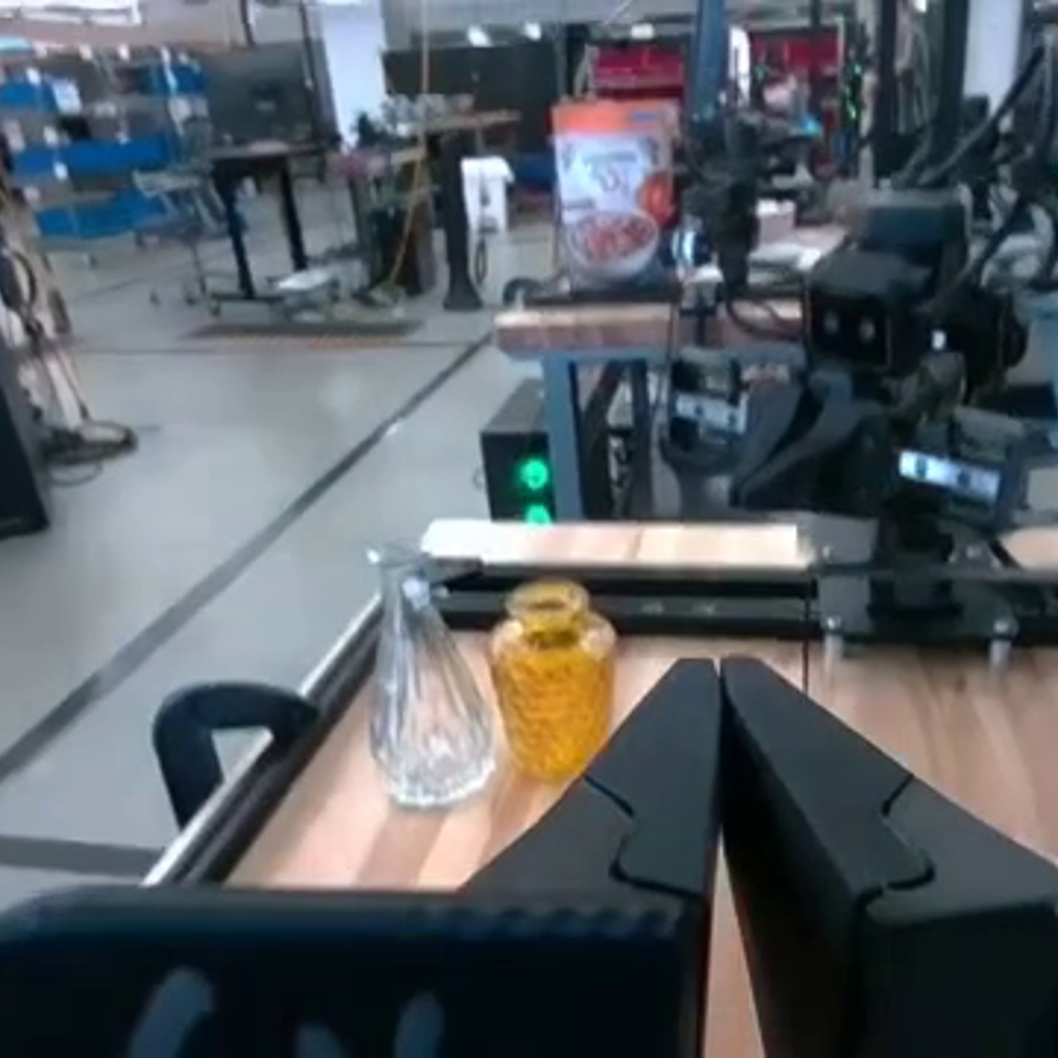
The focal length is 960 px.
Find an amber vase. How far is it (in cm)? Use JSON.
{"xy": [551, 645], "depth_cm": 52.9}
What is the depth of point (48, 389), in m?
4.139
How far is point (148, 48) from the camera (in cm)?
495.6
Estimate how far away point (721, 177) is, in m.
1.610
